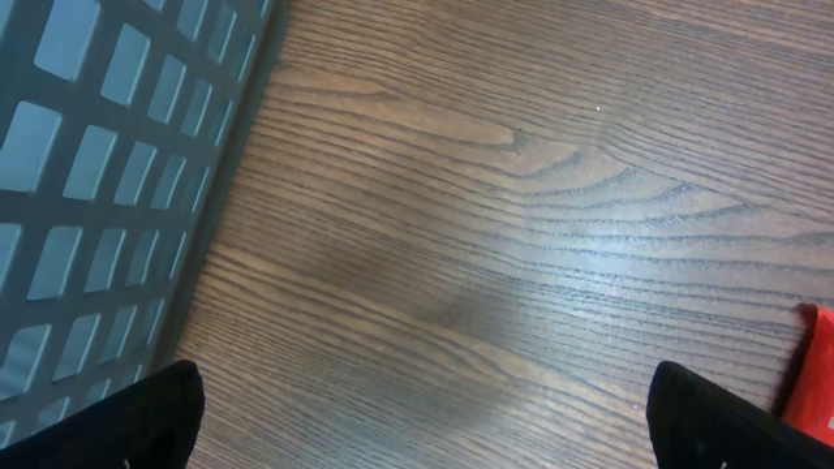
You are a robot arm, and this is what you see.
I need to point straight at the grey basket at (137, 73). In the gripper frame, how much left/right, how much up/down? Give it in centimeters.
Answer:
The gripper should go 10.1 cm to the left and 5.8 cm up.
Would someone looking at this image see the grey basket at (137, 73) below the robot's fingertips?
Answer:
No.
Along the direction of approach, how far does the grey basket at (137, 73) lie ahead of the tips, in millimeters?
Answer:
It's 90 mm.
